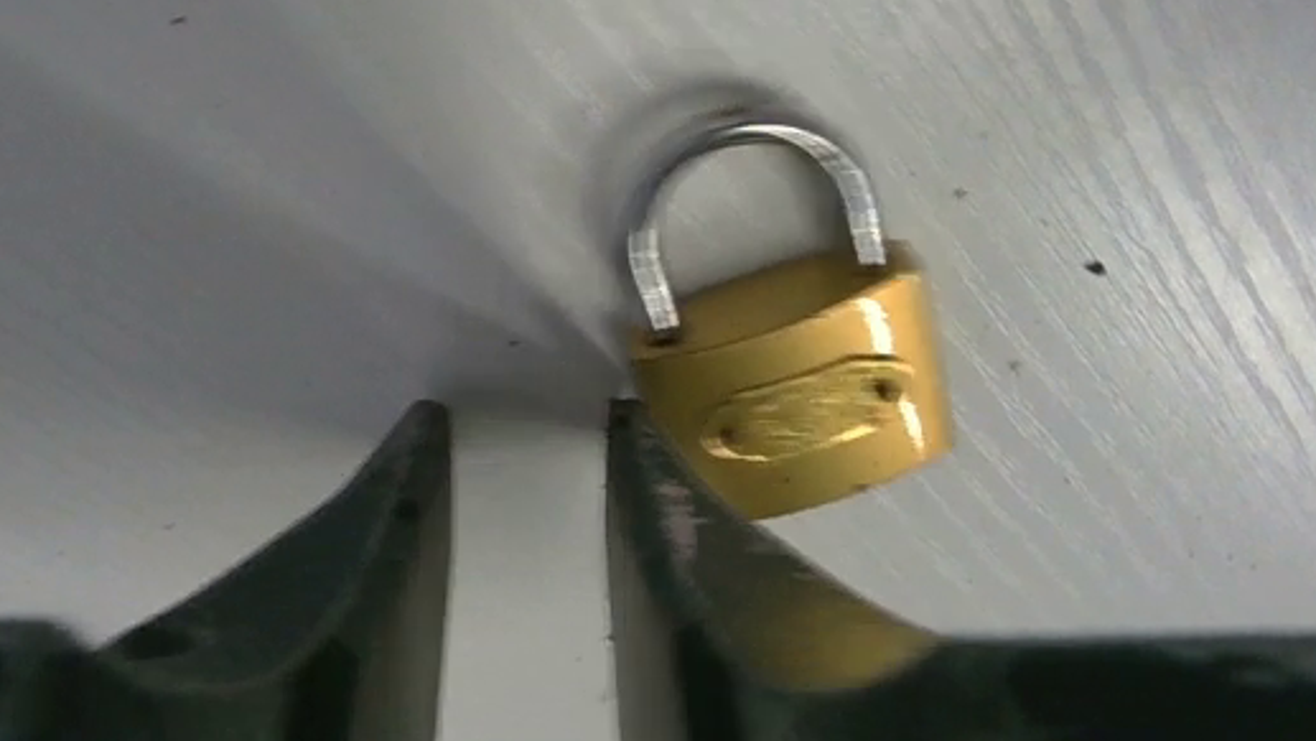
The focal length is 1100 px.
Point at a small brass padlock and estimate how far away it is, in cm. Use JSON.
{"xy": [790, 367], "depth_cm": 13.7}
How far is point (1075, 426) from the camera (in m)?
0.16
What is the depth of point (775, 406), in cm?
13.9
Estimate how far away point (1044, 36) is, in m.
0.13
